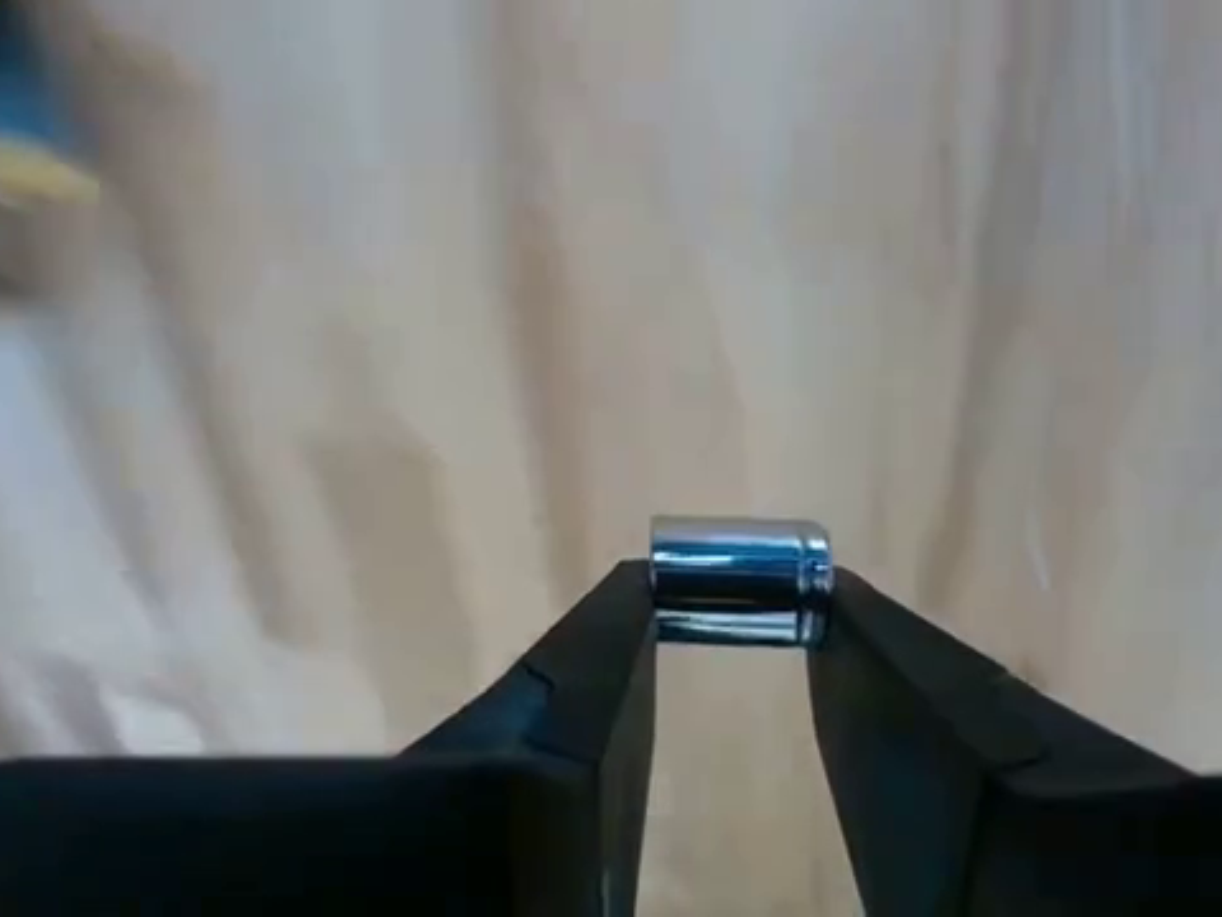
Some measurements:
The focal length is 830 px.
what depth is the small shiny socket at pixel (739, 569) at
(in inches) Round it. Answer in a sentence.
That's 4 in.
